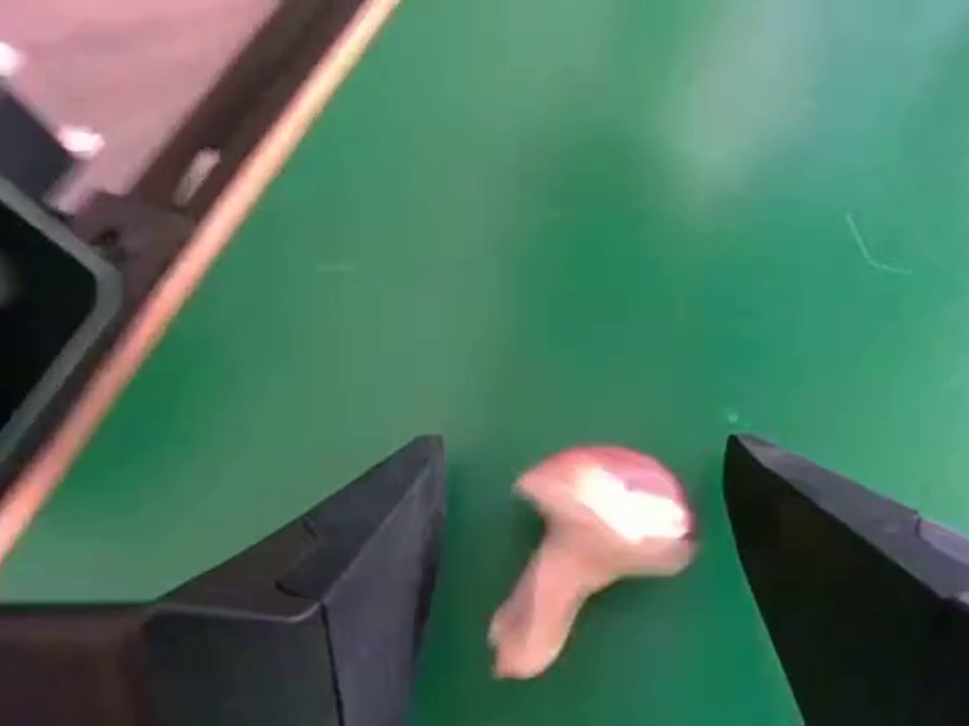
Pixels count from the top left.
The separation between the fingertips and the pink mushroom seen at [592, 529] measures 17 millimetres.
